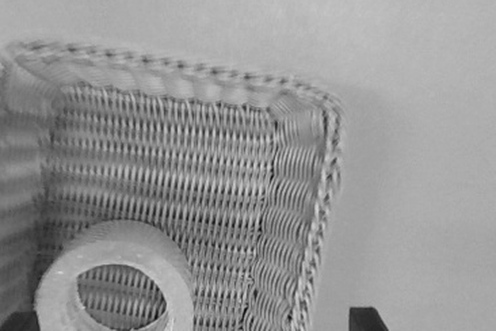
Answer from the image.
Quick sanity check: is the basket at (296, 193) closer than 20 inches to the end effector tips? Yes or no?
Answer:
Yes
